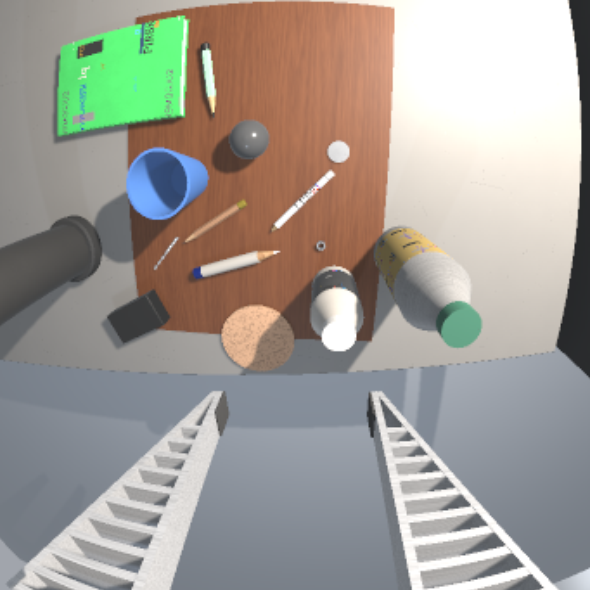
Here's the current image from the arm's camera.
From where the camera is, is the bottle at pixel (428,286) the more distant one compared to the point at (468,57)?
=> No.
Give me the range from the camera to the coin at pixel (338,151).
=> 37.0 centimeters.
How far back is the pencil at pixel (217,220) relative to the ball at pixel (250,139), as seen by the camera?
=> 6.7 centimeters.
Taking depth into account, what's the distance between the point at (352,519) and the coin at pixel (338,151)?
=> 217.3 centimeters.
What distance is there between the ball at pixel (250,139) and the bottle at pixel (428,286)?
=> 22.4 centimeters.
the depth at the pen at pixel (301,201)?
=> 38.8 centimeters.
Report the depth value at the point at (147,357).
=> 49.0 centimeters.
